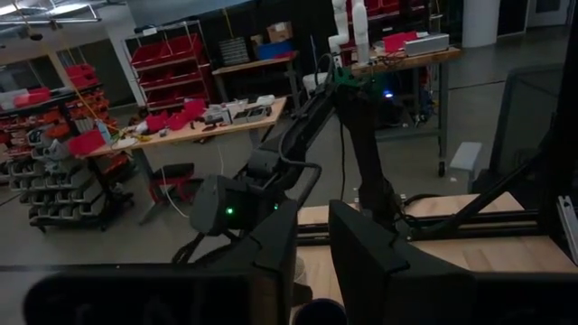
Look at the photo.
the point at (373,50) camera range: 2.49 m.
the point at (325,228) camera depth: 0.84 m.
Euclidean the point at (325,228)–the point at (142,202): 3.00 m.
